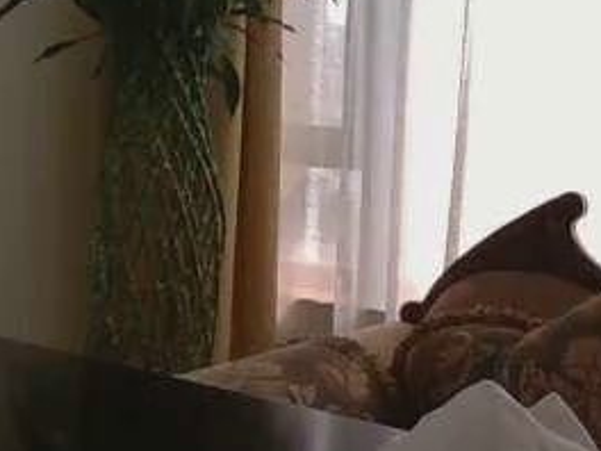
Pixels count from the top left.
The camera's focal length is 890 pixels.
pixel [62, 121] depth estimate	2.85 metres
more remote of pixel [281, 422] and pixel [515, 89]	pixel [515, 89]
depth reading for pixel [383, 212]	2.56 metres
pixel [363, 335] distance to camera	1.67 metres
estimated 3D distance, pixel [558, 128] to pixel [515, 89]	0.16 metres
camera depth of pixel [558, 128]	2.24 metres
